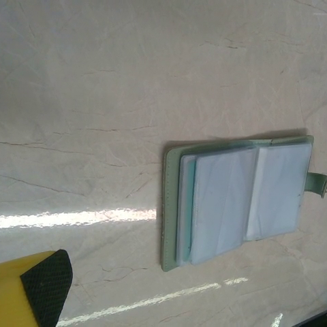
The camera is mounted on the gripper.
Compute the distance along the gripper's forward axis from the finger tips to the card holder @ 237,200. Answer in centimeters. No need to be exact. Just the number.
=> 12
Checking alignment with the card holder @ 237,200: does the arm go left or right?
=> right
